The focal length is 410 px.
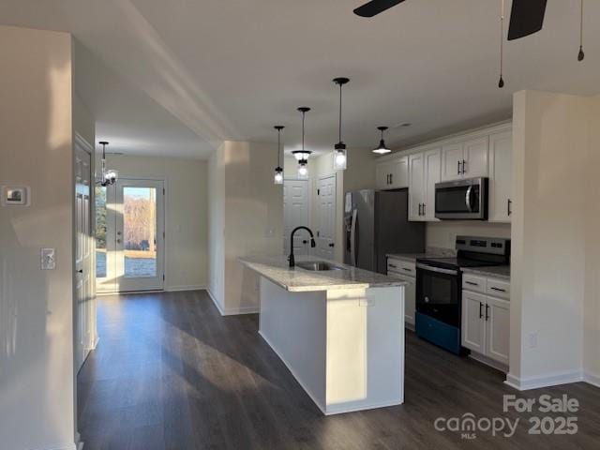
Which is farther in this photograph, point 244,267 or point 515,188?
point 244,267

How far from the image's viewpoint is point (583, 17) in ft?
6.82

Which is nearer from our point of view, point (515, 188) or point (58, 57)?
point (58, 57)

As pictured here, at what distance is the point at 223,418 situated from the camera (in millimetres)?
2822

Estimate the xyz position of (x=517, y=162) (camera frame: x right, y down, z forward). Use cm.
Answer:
(181, -52, 337)

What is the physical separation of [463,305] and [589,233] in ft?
4.04

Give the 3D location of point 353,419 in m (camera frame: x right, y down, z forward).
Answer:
(0.37, 1.34, 2.79)

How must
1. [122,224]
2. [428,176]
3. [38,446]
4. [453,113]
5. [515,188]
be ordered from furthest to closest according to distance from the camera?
1. [122,224]
2. [428,176]
3. [453,113]
4. [515,188]
5. [38,446]

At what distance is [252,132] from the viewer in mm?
5047

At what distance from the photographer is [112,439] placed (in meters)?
2.55

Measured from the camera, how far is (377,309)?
2.97 m

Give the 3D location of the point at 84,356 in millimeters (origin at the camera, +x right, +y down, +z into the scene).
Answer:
(-2083, 1276, 3930)

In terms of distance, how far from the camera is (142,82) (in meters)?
3.18

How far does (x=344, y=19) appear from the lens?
212 cm

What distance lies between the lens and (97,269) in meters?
7.01

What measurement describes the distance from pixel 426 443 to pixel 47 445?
7.23 ft

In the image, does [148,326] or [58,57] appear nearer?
[58,57]

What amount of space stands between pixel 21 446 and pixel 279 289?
235 centimetres

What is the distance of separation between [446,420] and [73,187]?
2842 millimetres

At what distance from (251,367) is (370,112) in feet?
8.87

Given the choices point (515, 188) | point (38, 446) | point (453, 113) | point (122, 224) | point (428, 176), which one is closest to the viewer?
point (38, 446)

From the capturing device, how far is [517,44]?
243 cm

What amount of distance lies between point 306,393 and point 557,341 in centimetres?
218
